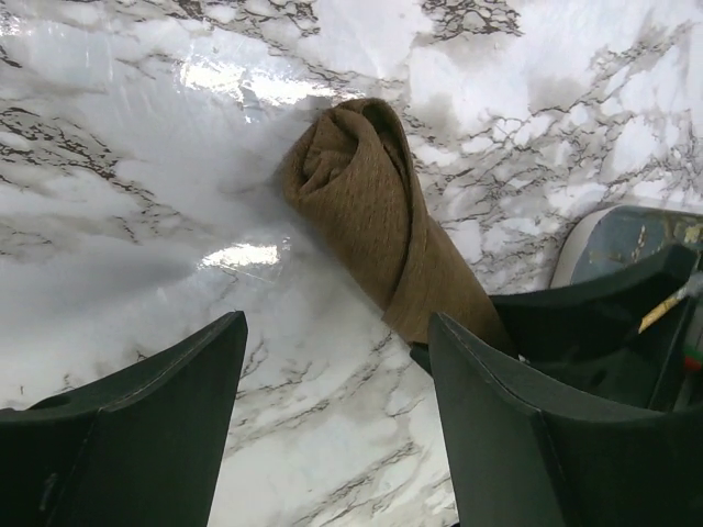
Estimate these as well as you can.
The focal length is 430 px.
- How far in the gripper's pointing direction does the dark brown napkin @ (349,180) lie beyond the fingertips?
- approx. 4.8 cm
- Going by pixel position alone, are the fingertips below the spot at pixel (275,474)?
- no
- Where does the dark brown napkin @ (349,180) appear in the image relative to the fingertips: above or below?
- above
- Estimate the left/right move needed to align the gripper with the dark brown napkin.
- 0.5 cm right
